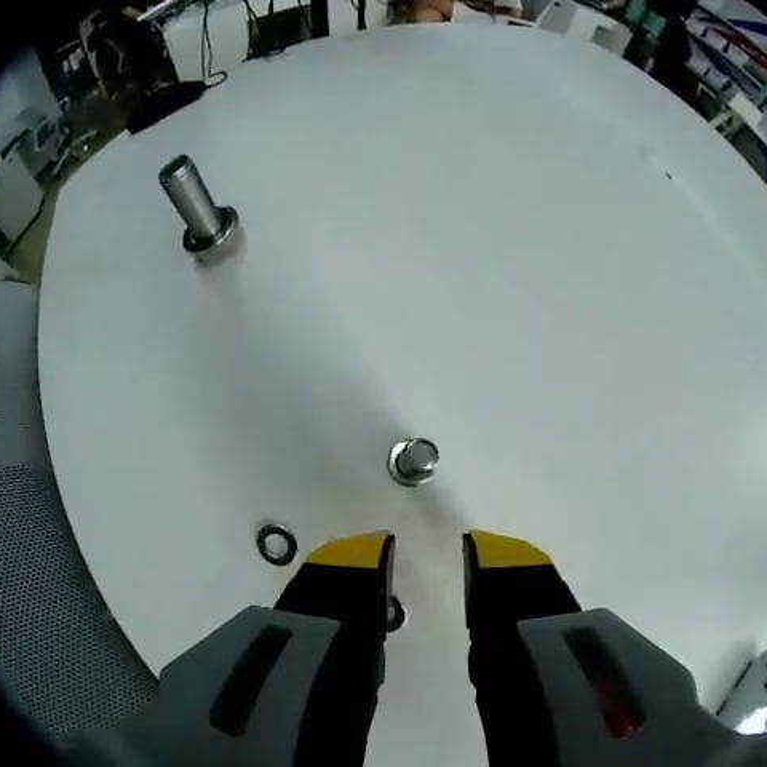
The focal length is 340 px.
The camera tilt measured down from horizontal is 74 deg.
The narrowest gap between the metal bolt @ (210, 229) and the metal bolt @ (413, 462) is 130 mm.
